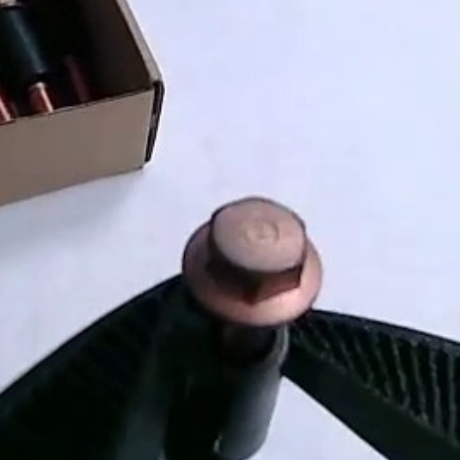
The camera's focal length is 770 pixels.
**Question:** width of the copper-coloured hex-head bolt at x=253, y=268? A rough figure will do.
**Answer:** roughly 2 cm

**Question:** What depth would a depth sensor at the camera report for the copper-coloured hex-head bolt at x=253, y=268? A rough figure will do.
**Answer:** roughly 10 cm

